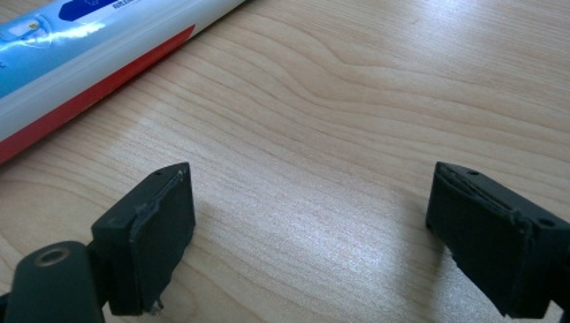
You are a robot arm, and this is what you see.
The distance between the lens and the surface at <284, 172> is 11 cm.
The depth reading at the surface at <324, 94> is 13 cm.
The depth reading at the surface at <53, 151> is 12 cm.
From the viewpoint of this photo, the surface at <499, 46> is 14 cm away.
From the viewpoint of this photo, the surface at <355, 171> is 11 cm away.
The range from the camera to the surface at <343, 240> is 10 cm.
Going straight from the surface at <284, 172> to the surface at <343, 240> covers 3 cm.
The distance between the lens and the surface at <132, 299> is 6 cm.
